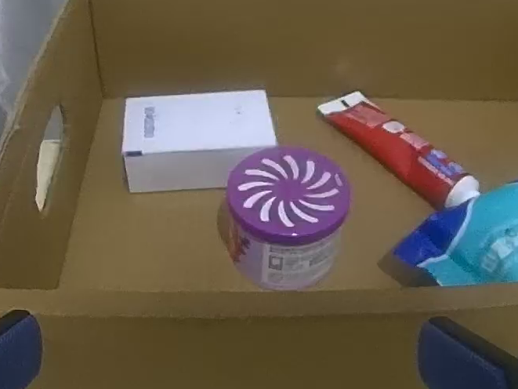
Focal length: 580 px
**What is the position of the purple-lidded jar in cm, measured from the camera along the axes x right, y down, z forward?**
(2.6, 1.7, 26.0)

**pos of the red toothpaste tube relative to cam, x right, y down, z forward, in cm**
(10.2, -2.5, 34.8)

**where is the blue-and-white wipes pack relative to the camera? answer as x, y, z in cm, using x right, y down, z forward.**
(13.5, 2.6, 25.3)

